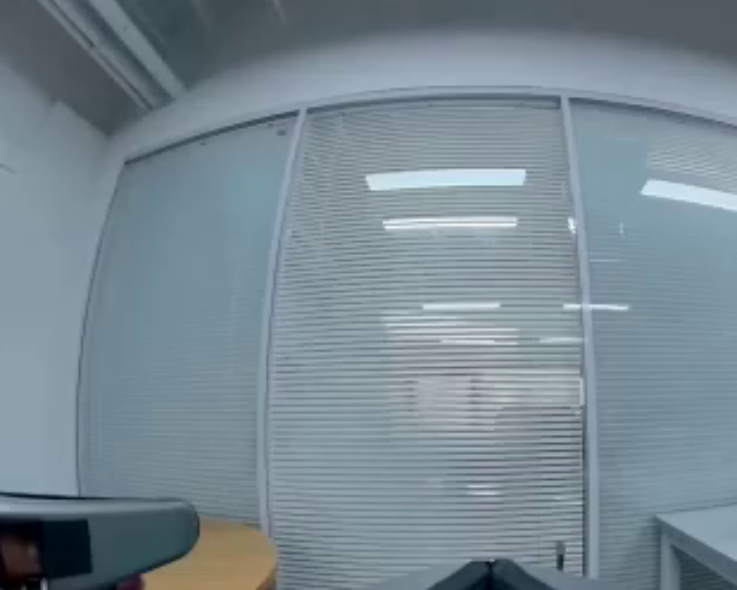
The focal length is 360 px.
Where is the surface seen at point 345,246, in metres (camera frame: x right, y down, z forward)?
(-0.073, -0.155, 1.222)

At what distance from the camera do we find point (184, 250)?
1.435 metres

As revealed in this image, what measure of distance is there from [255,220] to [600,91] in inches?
51.79

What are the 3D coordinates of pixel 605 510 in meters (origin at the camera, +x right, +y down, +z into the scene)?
(0.626, 0.579, 0.712)

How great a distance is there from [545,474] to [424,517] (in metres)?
0.373

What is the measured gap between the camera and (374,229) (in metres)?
1.211

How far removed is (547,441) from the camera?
0.838m

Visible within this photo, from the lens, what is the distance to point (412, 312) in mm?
1079

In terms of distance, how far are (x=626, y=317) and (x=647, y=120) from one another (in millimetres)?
805

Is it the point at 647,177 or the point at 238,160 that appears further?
the point at 238,160

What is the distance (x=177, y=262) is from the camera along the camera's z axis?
4.687ft

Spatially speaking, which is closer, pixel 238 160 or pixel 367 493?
pixel 367 493

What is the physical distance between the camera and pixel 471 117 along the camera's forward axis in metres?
1.257

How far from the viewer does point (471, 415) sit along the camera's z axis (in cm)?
92.9

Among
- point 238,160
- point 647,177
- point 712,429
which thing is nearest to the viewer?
point 712,429

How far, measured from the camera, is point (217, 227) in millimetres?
1411

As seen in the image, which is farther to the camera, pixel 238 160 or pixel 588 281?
pixel 238 160

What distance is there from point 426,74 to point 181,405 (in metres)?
1.472

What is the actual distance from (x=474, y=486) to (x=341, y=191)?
1043 mm

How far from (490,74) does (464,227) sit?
2.224ft

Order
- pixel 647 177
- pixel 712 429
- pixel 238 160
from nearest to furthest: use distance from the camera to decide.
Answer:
pixel 712 429, pixel 647 177, pixel 238 160

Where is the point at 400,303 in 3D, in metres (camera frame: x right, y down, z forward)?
(0.093, 0.023, 1.100)

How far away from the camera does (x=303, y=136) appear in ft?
4.733
